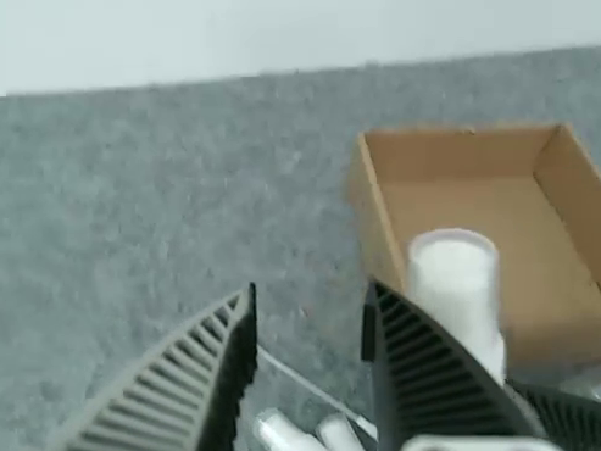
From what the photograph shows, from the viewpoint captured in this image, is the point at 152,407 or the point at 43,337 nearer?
the point at 152,407

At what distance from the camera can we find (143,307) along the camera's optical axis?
0.424 meters

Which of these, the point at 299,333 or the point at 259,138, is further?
the point at 259,138

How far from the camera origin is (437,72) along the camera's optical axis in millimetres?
604

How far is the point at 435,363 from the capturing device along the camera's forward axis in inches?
3.93

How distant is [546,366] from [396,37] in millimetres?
382

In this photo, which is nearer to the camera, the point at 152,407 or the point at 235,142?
the point at 152,407

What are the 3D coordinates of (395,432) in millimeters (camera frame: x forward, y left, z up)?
(87, -15, -32)

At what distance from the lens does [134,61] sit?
0.575 m

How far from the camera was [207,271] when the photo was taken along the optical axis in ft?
1.458

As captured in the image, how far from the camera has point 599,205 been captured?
0.437 m

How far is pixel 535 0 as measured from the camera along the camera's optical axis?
595mm

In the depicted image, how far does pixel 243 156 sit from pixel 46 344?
0.226 metres

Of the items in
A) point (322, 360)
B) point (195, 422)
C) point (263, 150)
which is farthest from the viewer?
point (263, 150)

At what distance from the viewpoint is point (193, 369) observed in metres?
0.098

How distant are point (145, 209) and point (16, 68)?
22.2 centimetres

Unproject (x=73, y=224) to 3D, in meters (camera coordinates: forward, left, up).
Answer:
(0.467, 0.189, 0.001)

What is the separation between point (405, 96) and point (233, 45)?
0.190 metres

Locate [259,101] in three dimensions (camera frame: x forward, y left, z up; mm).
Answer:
(560, 42, 127)

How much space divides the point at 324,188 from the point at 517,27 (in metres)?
0.322

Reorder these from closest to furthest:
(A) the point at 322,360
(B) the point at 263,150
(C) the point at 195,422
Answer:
(C) the point at 195,422 < (A) the point at 322,360 < (B) the point at 263,150

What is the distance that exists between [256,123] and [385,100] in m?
0.140

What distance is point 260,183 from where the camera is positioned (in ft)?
1.637
